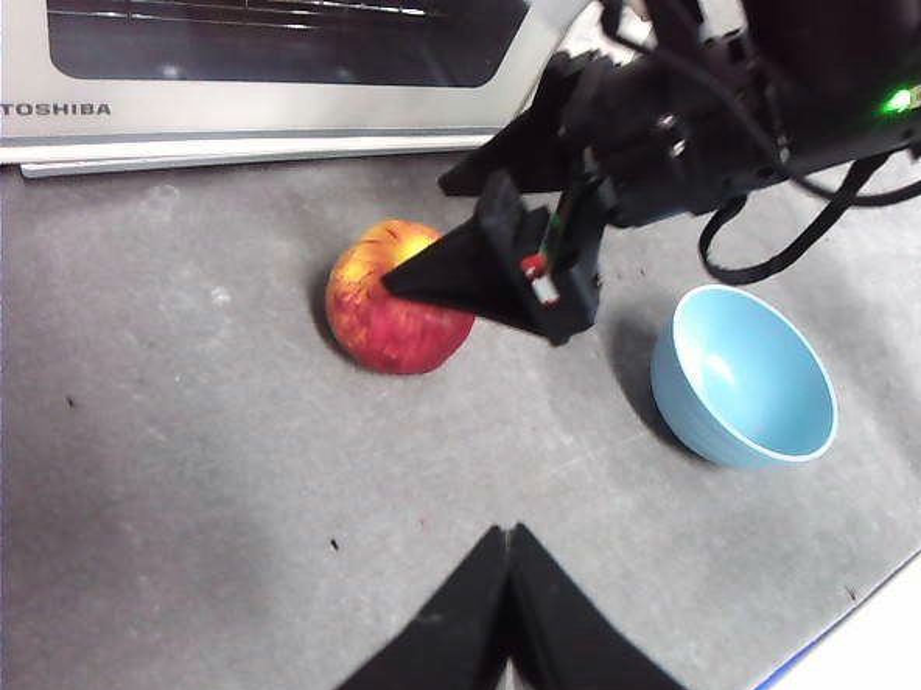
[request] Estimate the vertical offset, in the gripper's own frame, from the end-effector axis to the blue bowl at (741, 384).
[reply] 107 mm down
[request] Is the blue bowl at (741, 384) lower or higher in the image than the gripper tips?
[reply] higher
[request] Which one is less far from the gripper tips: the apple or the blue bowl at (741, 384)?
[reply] apple
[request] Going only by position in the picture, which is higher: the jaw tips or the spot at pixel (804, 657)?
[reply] the jaw tips
